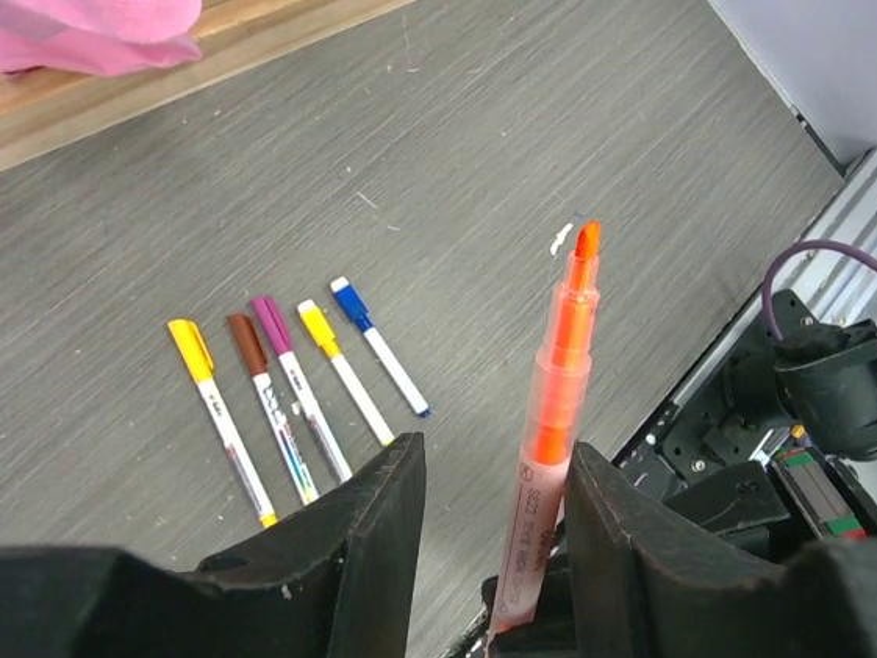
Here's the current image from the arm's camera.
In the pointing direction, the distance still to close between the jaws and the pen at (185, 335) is 0.177 m.
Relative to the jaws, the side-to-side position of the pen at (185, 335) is 0.194 m left.
